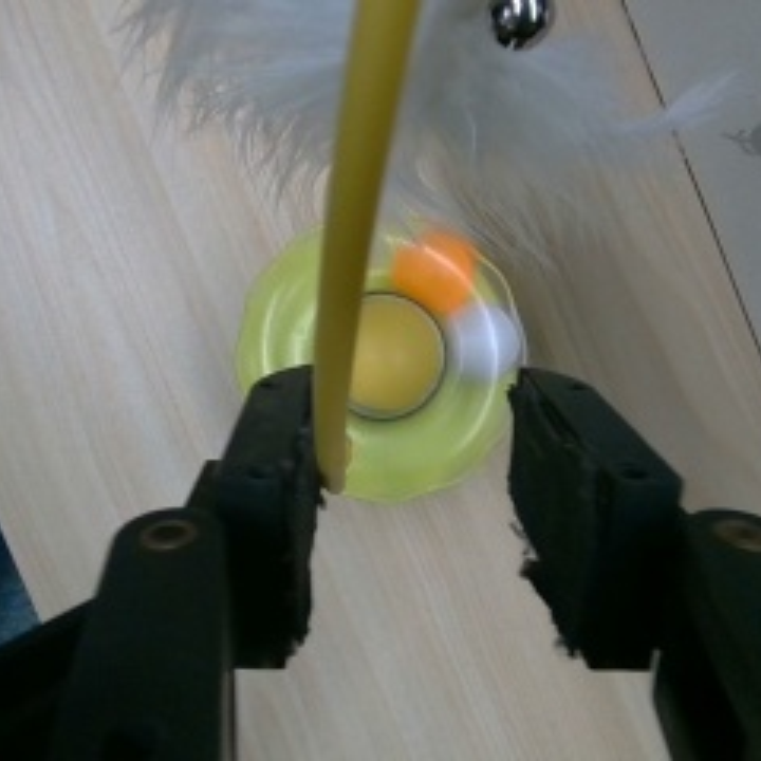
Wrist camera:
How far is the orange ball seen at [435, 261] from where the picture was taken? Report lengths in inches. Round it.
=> 8
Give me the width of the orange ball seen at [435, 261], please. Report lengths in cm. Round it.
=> 2
